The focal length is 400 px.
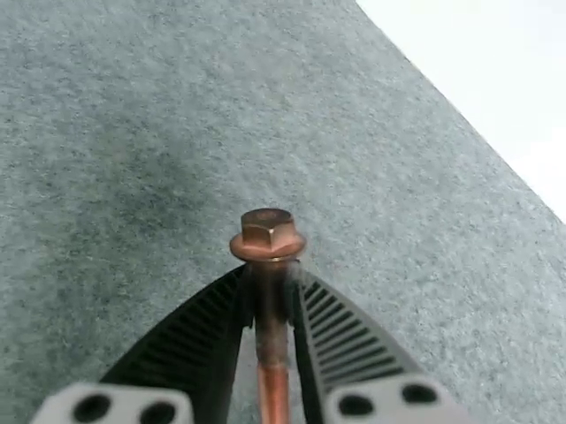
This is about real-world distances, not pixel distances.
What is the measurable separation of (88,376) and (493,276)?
33.2cm

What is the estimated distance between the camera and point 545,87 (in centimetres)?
40.3

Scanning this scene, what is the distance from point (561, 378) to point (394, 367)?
1.124 ft

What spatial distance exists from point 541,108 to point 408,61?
0.157 meters

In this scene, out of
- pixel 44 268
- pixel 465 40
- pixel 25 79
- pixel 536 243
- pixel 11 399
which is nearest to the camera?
pixel 11 399

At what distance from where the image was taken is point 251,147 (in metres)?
0.348

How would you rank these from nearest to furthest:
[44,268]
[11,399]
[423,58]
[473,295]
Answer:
1. [11,399]
2. [44,268]
3. [473,295]
4. [423,58]

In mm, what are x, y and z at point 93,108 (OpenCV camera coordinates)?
(-150, -82, 318)

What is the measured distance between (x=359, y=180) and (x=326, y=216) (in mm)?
57

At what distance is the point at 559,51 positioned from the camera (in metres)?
0.381

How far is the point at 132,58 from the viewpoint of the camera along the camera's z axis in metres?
0.354

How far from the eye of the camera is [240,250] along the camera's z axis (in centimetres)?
11.3

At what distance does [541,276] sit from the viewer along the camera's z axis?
38.1 cm

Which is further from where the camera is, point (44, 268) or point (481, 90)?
point (481, 90)

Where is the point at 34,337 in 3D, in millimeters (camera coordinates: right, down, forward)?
(-143, 73, 230)

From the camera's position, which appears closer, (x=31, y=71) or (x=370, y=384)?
(x=370, y=384)

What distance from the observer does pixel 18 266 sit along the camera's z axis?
24.6cm

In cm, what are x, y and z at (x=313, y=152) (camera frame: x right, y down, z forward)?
(2.9, -5.4, 36.7)

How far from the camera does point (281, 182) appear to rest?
1.111 ft

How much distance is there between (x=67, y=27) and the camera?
0.348 metres

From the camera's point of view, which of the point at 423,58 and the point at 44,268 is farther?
the point at 423,58

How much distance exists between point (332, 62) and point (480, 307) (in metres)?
0.289

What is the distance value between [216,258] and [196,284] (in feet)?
0.079
